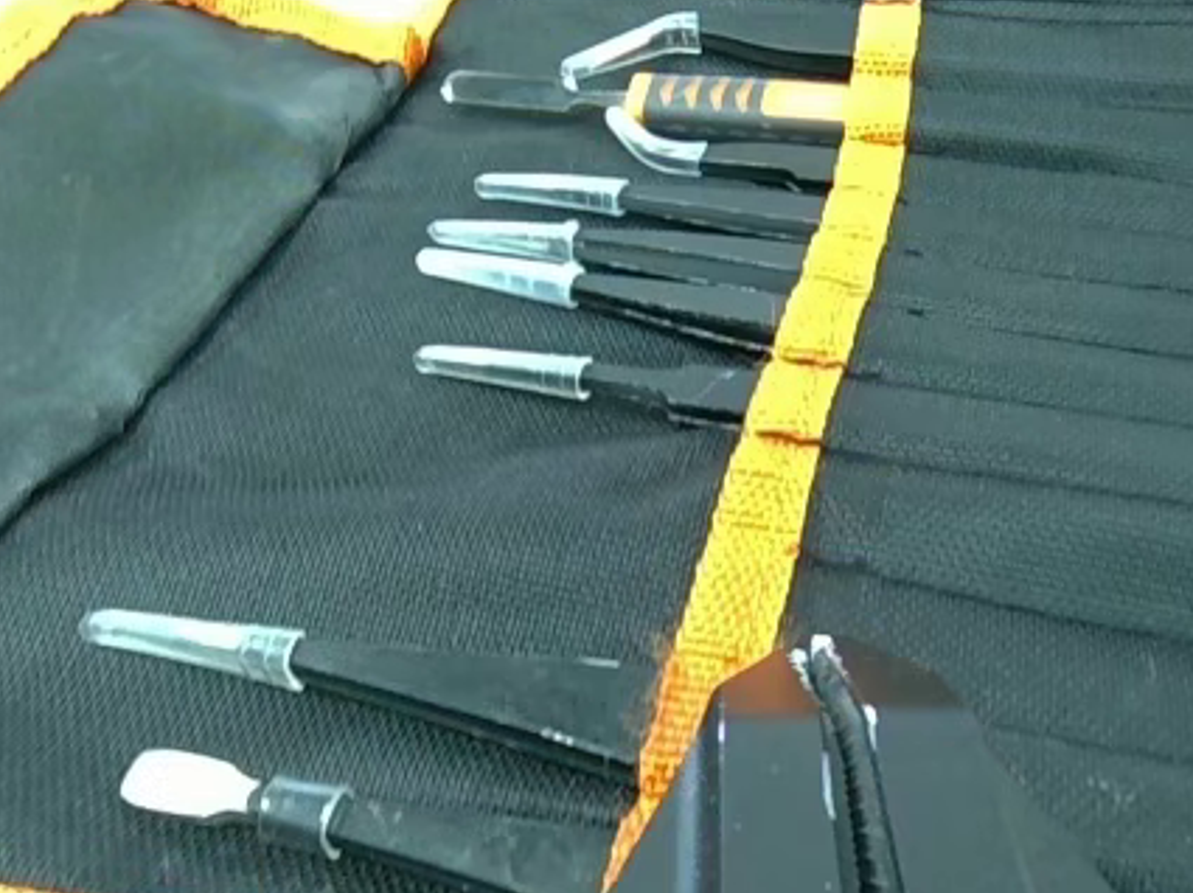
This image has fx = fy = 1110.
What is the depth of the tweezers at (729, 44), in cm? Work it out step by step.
Actual size ≈ 5.0 cm
Edge pixels: (578, 52), (856, 38)
Size in pixels = √((856 − 578)² + (52 − 38)²) = 278 px
Distance = focal length × actual size / size in pixels = 1110 × 5.0 / 278 = 20.0 cm
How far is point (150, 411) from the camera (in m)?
0.150
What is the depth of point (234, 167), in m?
0.176
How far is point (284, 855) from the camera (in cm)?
10.7
